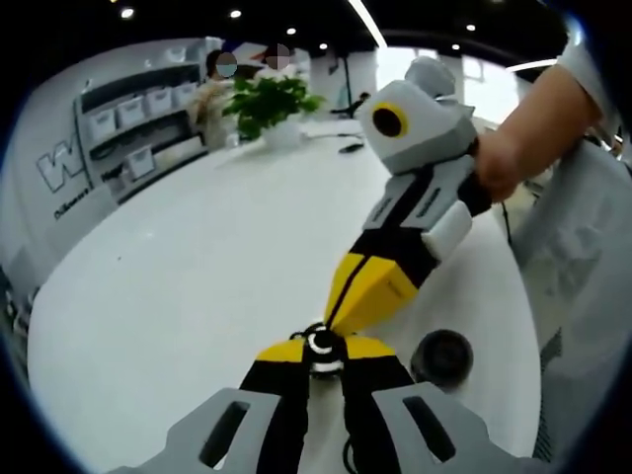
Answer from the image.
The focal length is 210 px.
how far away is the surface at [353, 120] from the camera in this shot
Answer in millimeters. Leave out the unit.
1399

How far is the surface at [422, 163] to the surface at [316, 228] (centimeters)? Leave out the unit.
15.2

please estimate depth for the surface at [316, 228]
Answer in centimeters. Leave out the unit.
25.6

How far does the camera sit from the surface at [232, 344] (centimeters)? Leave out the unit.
14.1

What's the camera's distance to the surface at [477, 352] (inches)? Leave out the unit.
4.3

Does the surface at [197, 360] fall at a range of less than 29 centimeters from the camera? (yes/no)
Yes.

